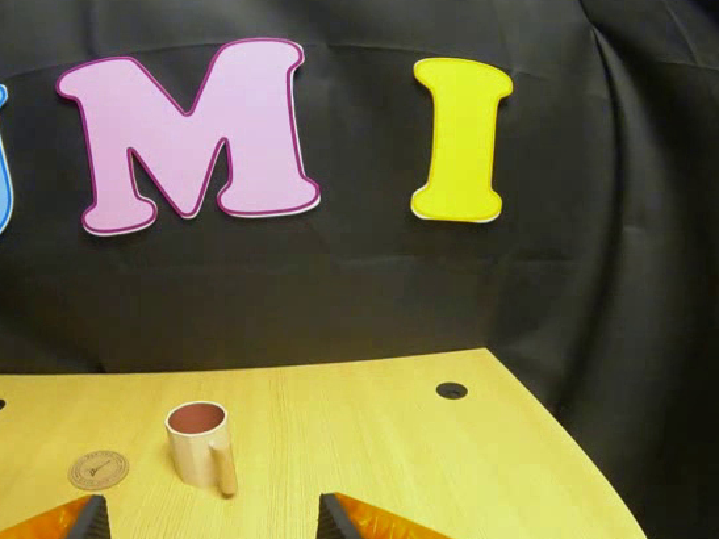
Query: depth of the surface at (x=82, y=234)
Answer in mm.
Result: 538
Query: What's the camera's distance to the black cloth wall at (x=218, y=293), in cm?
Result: 63.9
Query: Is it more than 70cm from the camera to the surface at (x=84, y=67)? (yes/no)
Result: no
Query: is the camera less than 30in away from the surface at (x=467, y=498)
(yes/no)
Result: yes
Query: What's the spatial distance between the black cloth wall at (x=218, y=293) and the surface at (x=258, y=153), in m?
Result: 0.258
